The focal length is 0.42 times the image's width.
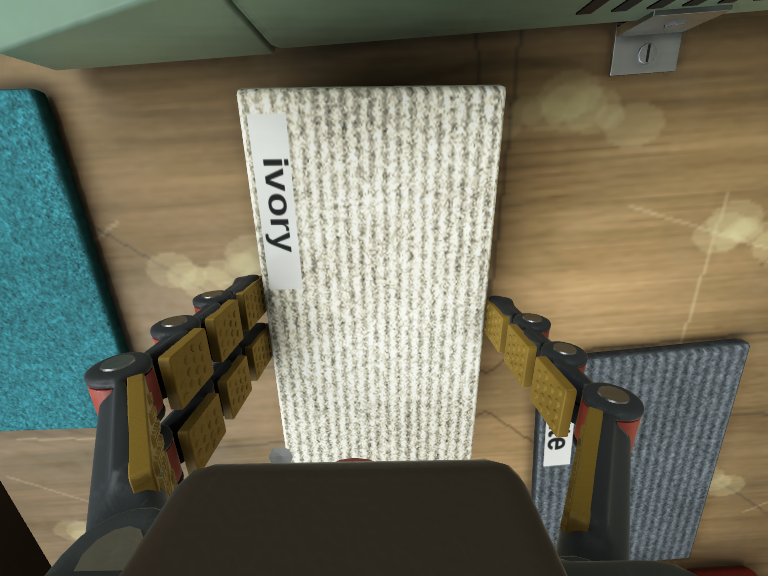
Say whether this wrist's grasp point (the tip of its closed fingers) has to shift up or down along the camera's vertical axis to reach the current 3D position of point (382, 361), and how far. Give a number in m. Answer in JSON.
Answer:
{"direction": "down", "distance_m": 0.021}

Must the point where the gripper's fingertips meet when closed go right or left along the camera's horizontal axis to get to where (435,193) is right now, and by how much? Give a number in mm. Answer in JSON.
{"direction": "right", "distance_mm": 26}

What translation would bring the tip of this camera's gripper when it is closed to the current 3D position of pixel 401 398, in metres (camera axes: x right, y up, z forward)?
(0.013, -0.043, 0.017)

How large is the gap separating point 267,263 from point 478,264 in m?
0.099

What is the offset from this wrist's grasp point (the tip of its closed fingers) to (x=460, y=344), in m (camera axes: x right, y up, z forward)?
(0.043, -0.012, 0.006)

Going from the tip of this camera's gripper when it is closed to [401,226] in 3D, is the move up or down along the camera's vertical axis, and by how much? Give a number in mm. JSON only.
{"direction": "up", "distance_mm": 45}

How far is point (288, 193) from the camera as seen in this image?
0.149 meters

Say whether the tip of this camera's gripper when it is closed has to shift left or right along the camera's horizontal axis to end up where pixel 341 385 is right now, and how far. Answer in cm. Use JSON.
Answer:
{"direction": "left", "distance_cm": 1.9}

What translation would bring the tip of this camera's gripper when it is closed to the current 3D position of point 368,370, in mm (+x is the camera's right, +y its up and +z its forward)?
(-4, -26, 11)

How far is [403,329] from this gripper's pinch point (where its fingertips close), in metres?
0.014

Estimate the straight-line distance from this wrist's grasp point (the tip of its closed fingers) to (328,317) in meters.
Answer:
0.024

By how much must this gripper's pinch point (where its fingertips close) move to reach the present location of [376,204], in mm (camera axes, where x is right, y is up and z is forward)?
(0, 54, -17)

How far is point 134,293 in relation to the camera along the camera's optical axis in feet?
0.674

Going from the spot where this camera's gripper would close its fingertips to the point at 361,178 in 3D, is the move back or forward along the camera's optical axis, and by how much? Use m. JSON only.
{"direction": "back", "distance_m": 0.021}

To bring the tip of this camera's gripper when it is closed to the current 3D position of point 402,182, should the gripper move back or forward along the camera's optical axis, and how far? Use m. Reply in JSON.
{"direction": "back", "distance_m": 0.020}

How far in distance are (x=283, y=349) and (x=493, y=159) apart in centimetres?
13.3

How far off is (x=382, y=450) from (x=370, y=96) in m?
0.181

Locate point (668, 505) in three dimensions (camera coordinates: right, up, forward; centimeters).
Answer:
(21.4, -16.4, 25.7)

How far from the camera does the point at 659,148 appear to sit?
181mm

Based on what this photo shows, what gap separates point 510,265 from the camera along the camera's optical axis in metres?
0.202
